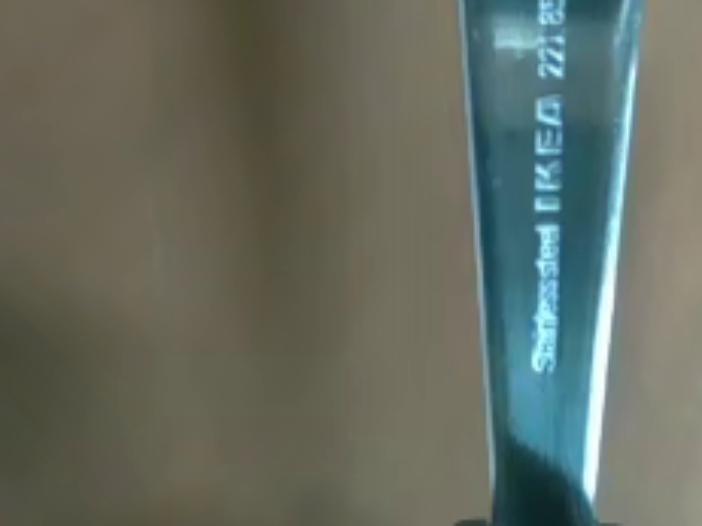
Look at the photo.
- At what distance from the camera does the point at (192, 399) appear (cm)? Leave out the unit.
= 14.4
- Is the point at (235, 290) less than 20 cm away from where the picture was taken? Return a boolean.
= true
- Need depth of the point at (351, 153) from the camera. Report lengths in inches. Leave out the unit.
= 5.0
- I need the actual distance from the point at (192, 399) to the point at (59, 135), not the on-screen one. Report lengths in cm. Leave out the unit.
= 4.0
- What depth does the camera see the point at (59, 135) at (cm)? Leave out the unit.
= 12.9
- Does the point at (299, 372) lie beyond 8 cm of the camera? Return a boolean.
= true
